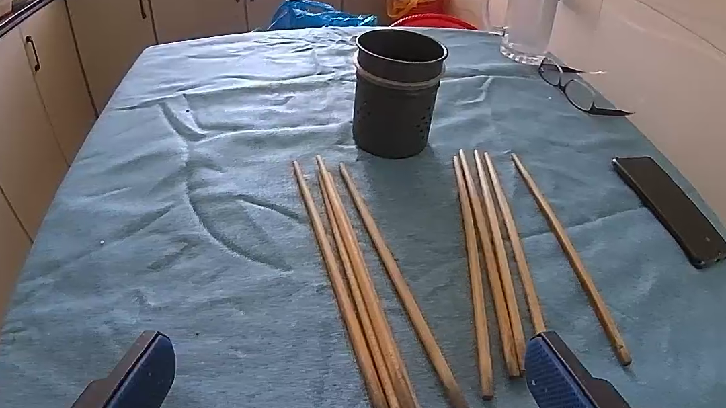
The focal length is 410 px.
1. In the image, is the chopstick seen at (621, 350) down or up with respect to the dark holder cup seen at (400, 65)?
down
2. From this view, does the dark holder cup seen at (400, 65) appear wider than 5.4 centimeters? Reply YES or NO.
YES
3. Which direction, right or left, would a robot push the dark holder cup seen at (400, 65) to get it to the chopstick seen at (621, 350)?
right
